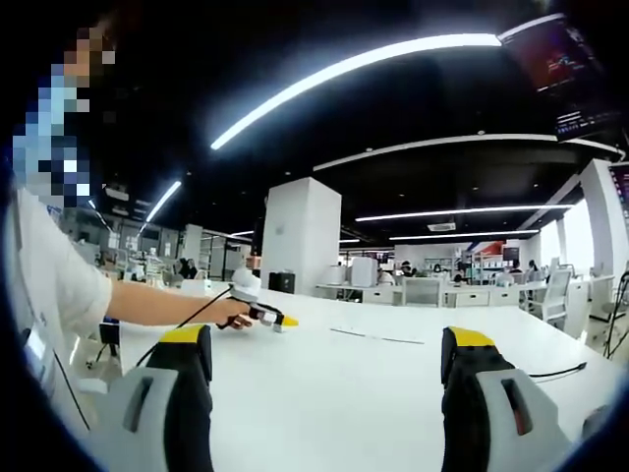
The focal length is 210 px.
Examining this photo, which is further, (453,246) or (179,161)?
(453,246)

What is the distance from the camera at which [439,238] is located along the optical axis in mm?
5388

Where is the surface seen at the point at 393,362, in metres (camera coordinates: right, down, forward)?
(0.136, 0.247, 0.352)

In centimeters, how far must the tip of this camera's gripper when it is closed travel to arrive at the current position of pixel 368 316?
77.7

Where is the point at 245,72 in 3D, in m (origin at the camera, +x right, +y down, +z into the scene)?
(-0.867, -1.800, 1.553)

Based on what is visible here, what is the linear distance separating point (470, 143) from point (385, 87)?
1.588 metres

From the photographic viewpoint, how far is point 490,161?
2.513 metres

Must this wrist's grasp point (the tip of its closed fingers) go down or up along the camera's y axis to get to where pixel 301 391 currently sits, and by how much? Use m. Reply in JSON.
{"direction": "down", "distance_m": 0.162}

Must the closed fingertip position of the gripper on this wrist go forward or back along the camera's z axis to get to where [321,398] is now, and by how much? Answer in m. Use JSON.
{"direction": "forward", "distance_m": 0.097}

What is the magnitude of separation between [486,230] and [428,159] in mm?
3917

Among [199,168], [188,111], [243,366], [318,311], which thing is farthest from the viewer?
[199,168]

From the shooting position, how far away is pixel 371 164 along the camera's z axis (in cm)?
333.8

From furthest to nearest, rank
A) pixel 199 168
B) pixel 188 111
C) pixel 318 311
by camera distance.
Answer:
pixel 199 168, pixel 188 111, pixel 318 311

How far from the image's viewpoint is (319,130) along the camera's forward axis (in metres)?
2.603

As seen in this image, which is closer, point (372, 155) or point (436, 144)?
point (436, 144)

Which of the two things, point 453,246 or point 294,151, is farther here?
point 453,246

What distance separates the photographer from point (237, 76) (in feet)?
5.205

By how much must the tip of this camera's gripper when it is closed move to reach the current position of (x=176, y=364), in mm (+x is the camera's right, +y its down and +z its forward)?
(-68, -8, -75)

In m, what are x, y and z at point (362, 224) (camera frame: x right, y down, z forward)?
(0.927, -0.397, 5.294)

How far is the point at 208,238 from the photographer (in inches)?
217.96

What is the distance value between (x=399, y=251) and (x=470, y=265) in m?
2.165

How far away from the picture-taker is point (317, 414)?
0.606 ft

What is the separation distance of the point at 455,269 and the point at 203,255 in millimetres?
7262

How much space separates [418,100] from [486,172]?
212.2 cm

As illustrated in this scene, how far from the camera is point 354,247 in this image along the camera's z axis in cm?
535.7

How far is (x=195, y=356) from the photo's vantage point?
0.062 m

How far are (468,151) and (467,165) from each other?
15.17 inches
